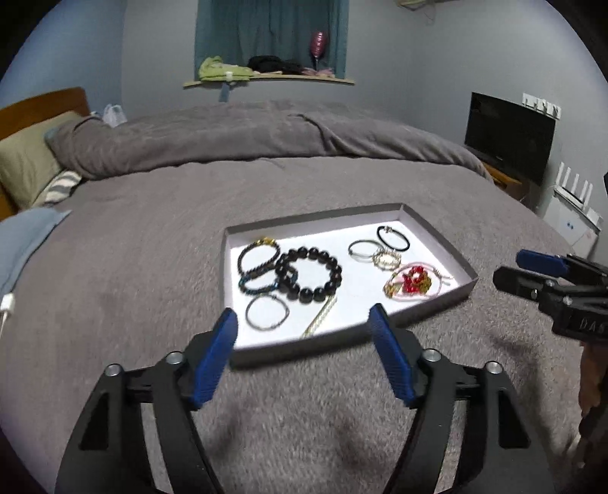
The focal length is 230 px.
Ranking the spot at pixel (378, 206) and the spot at pixel (443, 311) by depth, the farther comes out as the spot at pixel (378, 206).
Ranking the spot at pixel (145, 284) and the spot at pixel (346, 368) by depth, the farther comes out as the spot at pixel (145, 284).
Ranking the spot at pixel (197, 249) and the spot at pixel (216, 290) by depth, the farther comes out as the spot at pixel (197, 249).
The range from the camera to the spot at pixel (383, 295) is 0.259m.
The spot at pixel (346, 368) and the spot at pixel (216, 290) sit about 0.169m from each other.
